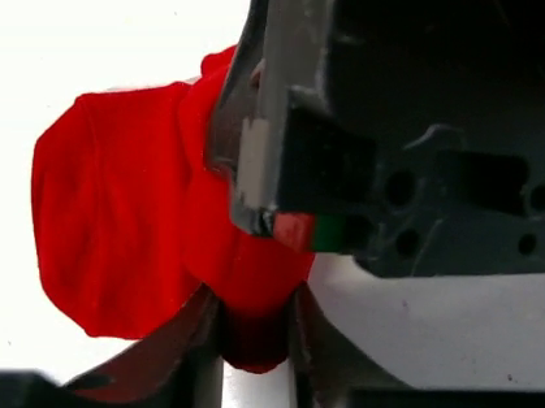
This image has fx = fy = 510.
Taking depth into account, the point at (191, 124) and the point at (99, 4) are 2.6 inches apart.
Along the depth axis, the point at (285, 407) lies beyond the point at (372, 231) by 4.2 inches.
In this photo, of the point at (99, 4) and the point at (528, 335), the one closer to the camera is the point at (528, 335).
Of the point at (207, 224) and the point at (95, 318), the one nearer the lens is the point at (207, 224).
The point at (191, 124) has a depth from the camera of 5.7 inches.
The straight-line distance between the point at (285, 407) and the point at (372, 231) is 4.9 inches.
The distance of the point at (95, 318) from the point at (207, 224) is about 2.2 inches.
